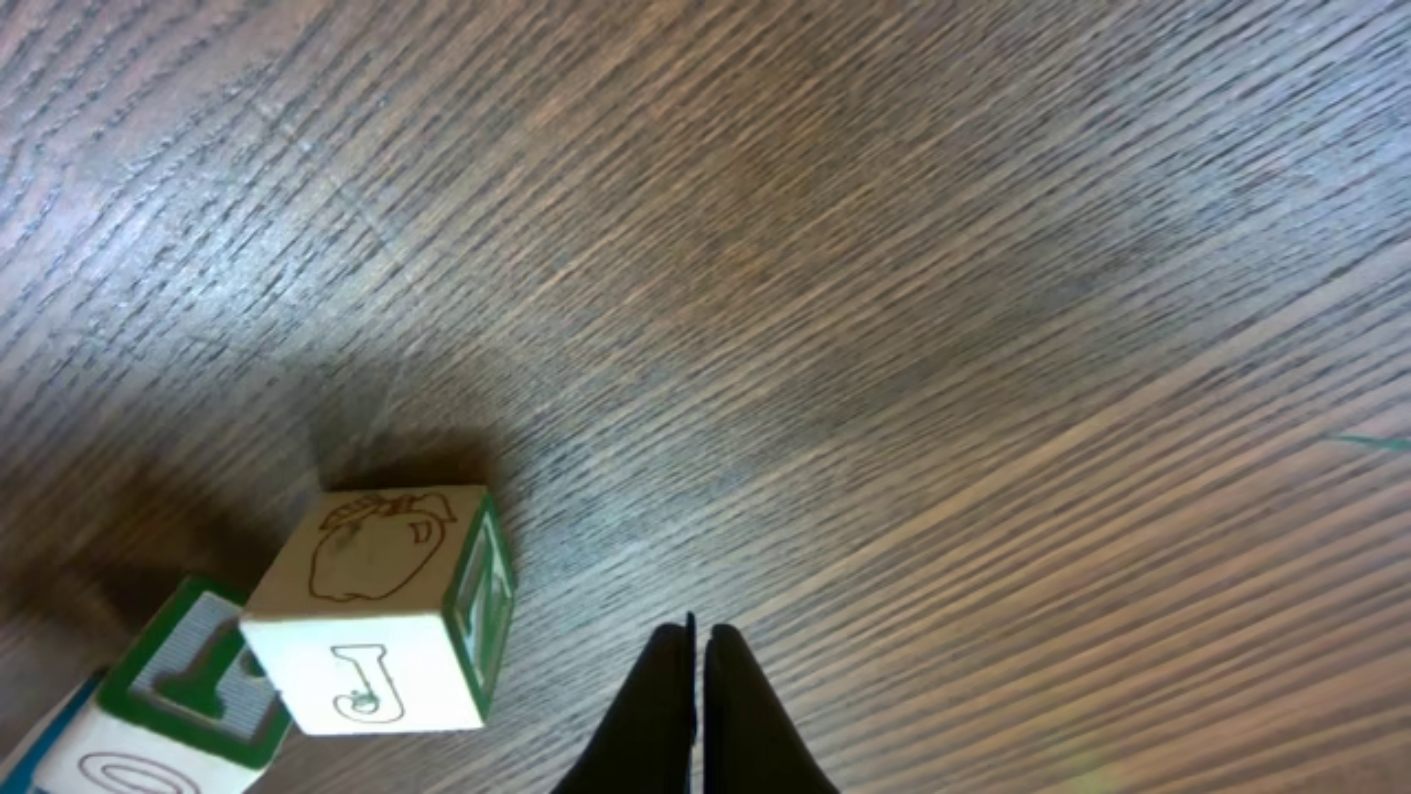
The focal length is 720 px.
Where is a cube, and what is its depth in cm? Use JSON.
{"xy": [375, 620], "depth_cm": 10.0}
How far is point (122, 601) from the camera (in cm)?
13.9
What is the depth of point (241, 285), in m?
0.105
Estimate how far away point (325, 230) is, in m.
0.101
